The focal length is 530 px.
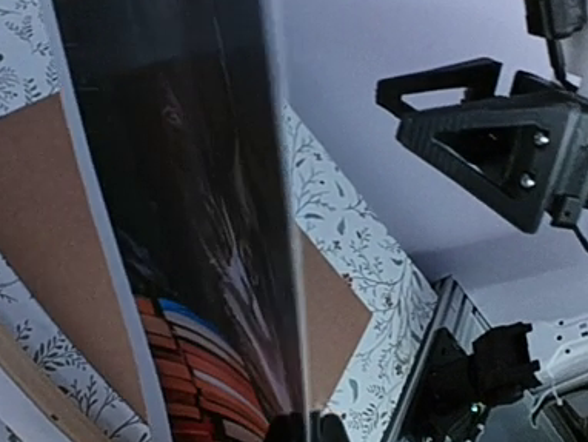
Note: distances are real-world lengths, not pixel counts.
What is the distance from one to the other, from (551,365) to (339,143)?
43.9 centimetres

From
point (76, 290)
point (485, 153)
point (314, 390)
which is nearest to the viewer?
point (485, 153)

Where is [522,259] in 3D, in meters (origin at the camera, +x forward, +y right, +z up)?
(0.742, 0.344, -0.063)

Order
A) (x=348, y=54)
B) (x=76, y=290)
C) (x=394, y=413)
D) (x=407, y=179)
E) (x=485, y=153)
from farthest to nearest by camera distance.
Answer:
1. (x=407, y=179)
2. (x=348, y=54)
3. (x=394, y=413)
4. (x=76, y=290)
5. (x=485, y=153)

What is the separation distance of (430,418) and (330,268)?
0.731 feet

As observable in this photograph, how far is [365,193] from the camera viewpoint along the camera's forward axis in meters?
0.797

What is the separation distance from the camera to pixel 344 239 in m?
0.664

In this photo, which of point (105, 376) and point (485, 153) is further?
point (105, 376)

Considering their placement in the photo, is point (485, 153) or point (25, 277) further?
point (25, 277)

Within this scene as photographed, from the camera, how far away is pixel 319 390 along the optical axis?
1.695ft

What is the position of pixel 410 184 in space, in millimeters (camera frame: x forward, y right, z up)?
(761, 172, 53)

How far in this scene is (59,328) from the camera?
36.6 cm

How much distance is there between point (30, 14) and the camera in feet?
1.526

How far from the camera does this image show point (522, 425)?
2.503 feet

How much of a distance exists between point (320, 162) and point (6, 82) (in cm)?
42.1

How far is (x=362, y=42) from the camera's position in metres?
0.690

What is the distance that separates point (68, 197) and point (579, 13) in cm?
40.0

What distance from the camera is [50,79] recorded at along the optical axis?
0.455 meters

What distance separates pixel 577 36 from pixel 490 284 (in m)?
0.605

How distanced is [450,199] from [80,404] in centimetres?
57.8

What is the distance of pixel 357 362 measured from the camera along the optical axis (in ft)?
1.889

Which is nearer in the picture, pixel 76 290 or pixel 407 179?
pixel 76 290

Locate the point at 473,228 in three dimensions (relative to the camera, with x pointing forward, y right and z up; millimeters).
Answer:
(753, 267, -14)
